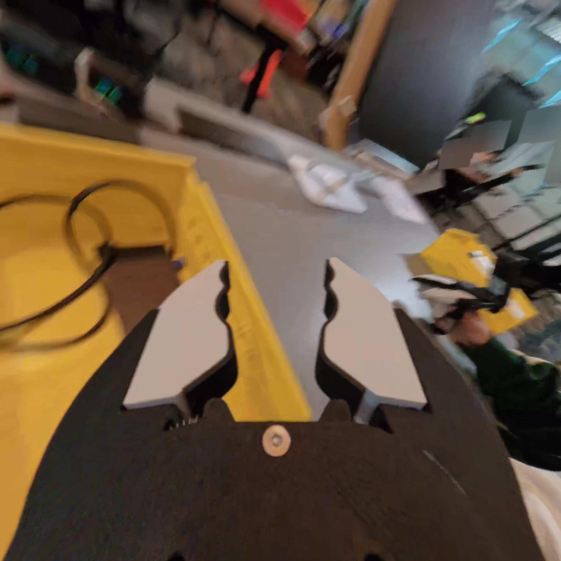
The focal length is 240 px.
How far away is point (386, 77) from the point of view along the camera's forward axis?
1.324ft

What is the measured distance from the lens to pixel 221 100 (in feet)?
7.234

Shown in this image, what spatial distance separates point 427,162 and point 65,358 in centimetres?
73.9

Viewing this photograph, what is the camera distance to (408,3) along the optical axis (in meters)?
0.362

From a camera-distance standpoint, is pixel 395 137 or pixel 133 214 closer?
pixel 133 214

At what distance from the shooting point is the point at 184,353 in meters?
0.073

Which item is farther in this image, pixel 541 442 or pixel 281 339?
pixel 541 442

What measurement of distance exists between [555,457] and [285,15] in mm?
2097

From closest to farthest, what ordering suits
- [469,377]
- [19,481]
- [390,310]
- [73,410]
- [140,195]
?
[73,410] < [390,310] < [19,481] < [140,195] < [469,377]

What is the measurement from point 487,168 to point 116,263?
5.158 meters

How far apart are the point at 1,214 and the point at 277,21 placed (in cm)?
174.5

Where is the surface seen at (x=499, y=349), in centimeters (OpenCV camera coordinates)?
(43.7, 13.7, 47.0)

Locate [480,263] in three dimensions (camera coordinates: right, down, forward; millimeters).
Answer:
(555, -46, 652)

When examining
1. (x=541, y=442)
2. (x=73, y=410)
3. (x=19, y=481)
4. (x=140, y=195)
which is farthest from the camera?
(x=541, y=442)

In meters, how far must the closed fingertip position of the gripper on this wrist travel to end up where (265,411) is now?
0.143

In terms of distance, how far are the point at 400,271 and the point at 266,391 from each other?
52.8cm

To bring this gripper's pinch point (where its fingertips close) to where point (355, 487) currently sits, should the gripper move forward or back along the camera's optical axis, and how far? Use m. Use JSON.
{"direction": "back", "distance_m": 0.101}

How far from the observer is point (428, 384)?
6.5 cm

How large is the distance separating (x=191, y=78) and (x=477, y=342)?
9.310ft

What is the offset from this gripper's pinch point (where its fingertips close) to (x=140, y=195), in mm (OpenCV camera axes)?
(-152, -84, 115)

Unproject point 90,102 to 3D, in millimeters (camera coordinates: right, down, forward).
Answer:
(-296, -277, 367)

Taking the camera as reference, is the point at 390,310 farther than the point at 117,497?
Yes

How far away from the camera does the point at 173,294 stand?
99 mm

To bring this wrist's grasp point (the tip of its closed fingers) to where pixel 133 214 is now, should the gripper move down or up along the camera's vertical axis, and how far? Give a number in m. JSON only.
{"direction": "up", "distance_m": 0.066}

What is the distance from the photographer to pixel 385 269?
1.889ft

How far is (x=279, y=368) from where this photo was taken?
19.3 cm

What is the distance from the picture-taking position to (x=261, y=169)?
20.58 inches
